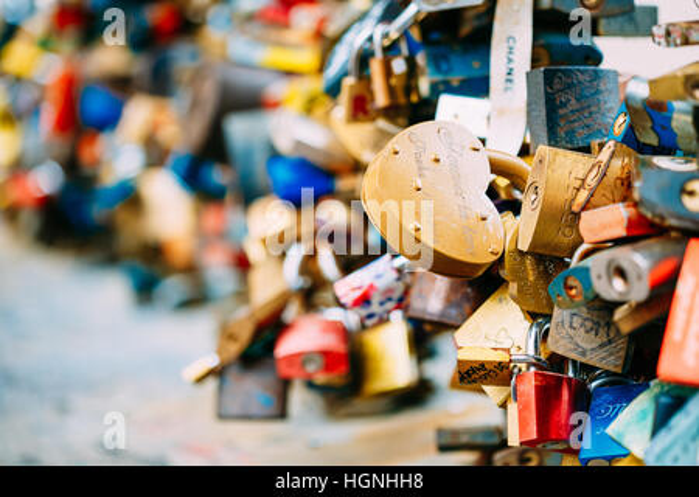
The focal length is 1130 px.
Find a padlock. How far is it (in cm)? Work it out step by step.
Pixel: (438, 198)
Endpoints: (403, 131), (479, 274)
Span in the image = √((479 − 403)² + (274 − 131)²) = 162 px
Physical span ≈ 6.4 cm
Depth = focal length × physical span ÷ span in the image = 1130 × 6.4 ÷ 162 = 44.6 cm
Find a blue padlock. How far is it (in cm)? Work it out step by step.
Pixel: (605, 417)
Endpoints: (592, 463), (619, 376)
Span in the image = √((619 − 592)² + (463 − 376)²) = 91 px
Physical span ≈ 3.5 cm
Depth = focal length × physical span ÷ span in the image = 1130 × 3.5 ÷ 91 = 43.5 cm
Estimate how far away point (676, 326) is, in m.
0.39
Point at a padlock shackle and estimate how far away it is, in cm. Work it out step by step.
Pixel: (510, 168)
Endpoints: (485, 149), (525, 180)
Span in the image = √((525 − 485)² + (180 − 149)²) = 51 px
Physical span ≈ 2.2 cm
Depth = focal length × physical span ÷ span in the image = 1130 × 2.2 ÷ 51 = 48.7 cm
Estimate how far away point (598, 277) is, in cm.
40.3
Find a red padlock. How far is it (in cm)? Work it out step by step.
Pixel: (547, 399)
Endpoints: (535, 322), (555, 451)
Span in the image = √((555 − 535)² + (451 − 322)²) = 131 px
Physical span ≈ 5.0 cm
Depth = focal length × physical span ÷ span in the image = 1130 × 5.0 ÷ 131 = 43.1 cm
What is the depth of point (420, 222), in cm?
44.2
